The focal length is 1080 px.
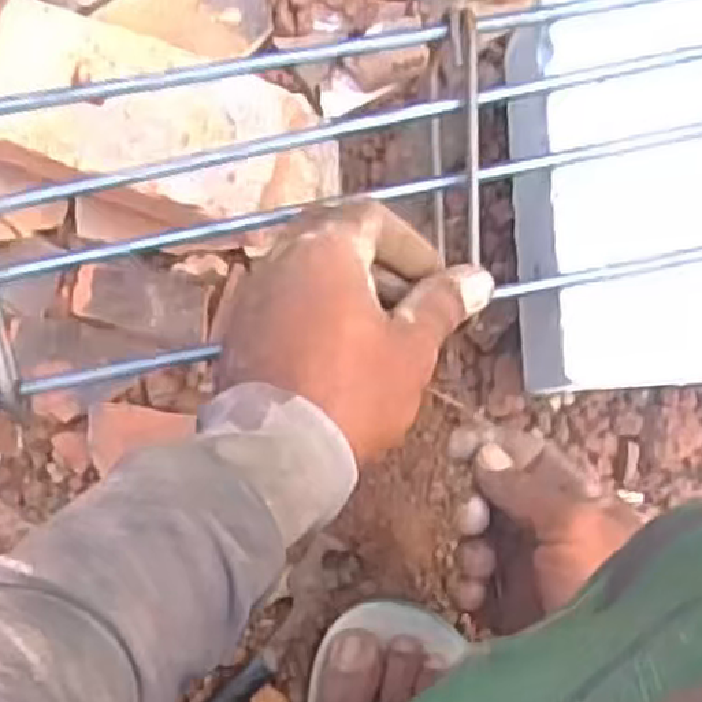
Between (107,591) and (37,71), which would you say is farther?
(37,71)

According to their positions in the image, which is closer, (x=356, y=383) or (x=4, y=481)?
(x=356, y=383)

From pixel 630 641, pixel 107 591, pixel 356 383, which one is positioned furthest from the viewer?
pixel 356 383

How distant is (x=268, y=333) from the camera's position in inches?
17.17

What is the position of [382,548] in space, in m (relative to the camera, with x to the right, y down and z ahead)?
(0.019, 0.116, 0.626)

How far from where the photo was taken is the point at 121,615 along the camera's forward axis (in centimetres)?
32.4

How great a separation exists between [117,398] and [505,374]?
0.741ft

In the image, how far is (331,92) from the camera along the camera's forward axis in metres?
0.644

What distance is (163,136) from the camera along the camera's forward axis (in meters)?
0.584

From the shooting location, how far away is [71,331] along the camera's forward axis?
2.062 ft

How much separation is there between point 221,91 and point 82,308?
0.476 feet

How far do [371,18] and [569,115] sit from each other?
163mm

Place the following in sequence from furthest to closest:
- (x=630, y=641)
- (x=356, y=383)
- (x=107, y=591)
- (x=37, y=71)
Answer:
(x=37, y=71)
(x=356, y=383)
(x=107, y=591)
(x=630, y=641)

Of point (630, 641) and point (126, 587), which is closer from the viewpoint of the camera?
point (630, 641)

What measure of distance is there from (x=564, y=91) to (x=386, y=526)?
0.857ft

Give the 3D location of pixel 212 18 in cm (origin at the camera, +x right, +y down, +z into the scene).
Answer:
(-7.7, -18.6, 63.7)

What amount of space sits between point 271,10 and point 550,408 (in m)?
0.278

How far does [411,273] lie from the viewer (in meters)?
0.497

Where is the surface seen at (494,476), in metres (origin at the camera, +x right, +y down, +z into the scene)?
(0.070, 0.061, 0.516)

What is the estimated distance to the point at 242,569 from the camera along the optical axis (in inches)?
14.18

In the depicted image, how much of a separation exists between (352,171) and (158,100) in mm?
120

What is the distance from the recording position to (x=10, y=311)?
619 millimetres

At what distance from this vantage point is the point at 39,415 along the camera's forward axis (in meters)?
0.629
